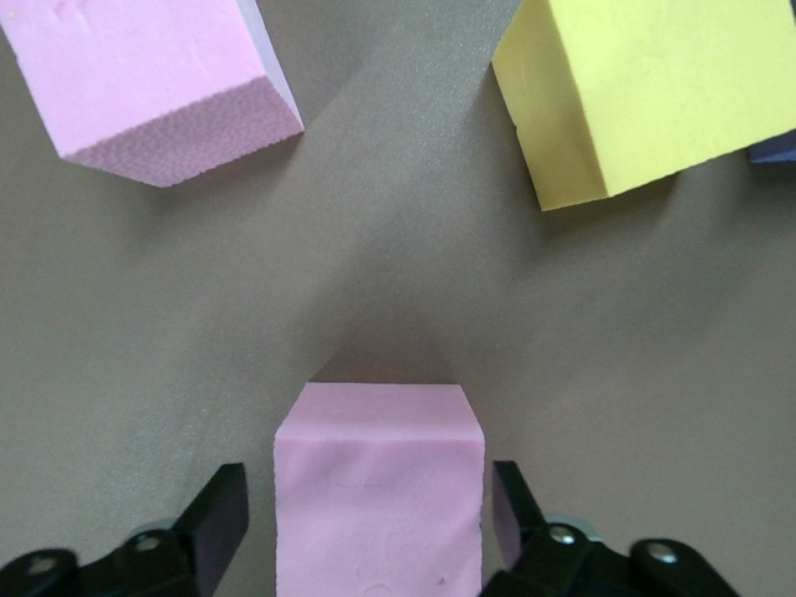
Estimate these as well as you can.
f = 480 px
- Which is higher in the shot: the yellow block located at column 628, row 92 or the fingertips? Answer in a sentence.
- In the shot, the yellow block located at column 628, row 92 appears higher than the fingertips.
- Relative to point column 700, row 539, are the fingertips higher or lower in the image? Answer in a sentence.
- The fingertips are higher in the image.
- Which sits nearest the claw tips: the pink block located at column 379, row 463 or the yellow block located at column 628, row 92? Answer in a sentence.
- The pink block sits closer.
